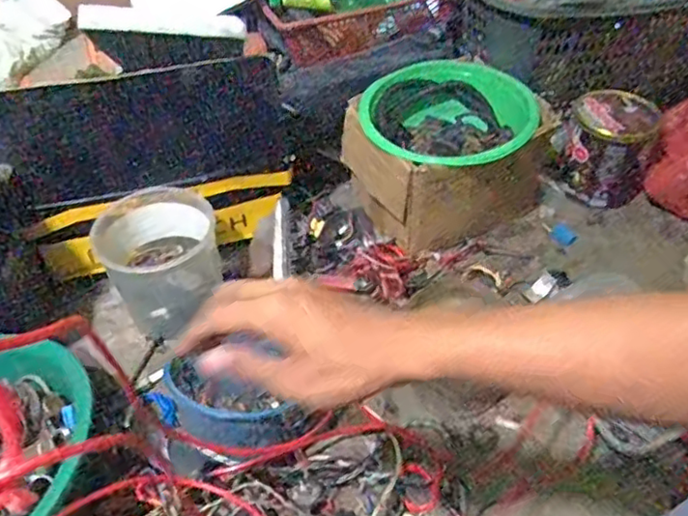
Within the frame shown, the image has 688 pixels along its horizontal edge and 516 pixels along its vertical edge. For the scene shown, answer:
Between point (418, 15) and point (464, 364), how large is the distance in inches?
31.43

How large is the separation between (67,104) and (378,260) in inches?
18.96

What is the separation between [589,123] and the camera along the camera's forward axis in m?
1.02

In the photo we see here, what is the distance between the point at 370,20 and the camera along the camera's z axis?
3.375 ft

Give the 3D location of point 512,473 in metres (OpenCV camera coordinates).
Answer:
(0.208, 0.266, 0.777)

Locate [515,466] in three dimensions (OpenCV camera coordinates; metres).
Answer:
(0.213, 0.259, 0.783)

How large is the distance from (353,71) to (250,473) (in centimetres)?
65.2

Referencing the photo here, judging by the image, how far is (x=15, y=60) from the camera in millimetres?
940

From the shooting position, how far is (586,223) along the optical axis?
42.97 inches

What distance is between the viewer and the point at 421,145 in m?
0.97

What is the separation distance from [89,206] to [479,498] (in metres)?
0.66

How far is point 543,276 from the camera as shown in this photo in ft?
3.10

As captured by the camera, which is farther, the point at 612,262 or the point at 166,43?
the point at 612,262

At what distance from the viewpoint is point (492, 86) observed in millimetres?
993

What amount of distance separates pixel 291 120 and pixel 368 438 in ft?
1.67

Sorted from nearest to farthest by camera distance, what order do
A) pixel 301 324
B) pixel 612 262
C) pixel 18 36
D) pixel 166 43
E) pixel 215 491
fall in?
pixel 301 324 → pixel 215 491 → pixel 166 43 → pixel 18 36 → pixel 612 262

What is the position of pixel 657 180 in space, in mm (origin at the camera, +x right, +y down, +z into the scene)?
(512, -127, 1021)

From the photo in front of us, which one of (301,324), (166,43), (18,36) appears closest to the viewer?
(301,324)

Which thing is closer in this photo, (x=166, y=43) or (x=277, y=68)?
(x=166, y=43)

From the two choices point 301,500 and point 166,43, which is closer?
point 301,500

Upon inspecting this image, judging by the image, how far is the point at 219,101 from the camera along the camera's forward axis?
3.091ft

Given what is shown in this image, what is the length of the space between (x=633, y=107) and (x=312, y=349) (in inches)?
34.65

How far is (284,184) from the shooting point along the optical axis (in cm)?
102.5
